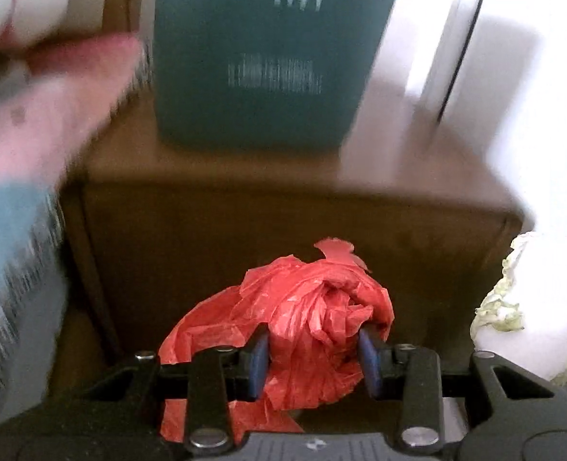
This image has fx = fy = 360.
Prompt: Does the spot at [468, 76] sit beyond the 110 cm mark from the camera? (Y/N)
Response: N.

Prompt: At which pixel can you see a wooden cabinet, and how far away, in centimeters?
Response: [300, 232], 31.5 cm

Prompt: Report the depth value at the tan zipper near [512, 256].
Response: Not found.

Prompt: Which object, the crumpled plastic bag near [309, 319] or the spot at [315, 27], has more distance to the camera?
Response: The spot at [315, 27].

